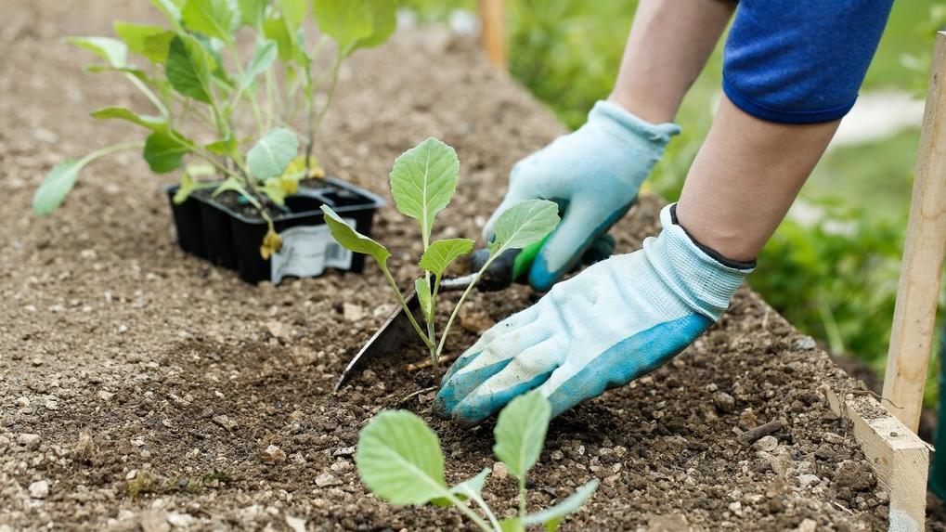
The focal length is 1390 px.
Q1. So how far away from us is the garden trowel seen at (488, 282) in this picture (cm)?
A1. Roughly 97.0 cm.

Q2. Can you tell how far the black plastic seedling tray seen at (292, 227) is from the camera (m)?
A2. Approximately 1.059 m.

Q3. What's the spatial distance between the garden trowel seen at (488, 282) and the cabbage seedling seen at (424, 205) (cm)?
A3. Around 11.5 cm.

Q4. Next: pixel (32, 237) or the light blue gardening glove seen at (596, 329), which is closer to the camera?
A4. The light blue gardening glove seen at (596, 329), it seems.

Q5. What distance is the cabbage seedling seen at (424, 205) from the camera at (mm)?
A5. Close to 876 mm.

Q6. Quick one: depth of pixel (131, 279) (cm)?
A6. The depth is 106.9 cm.

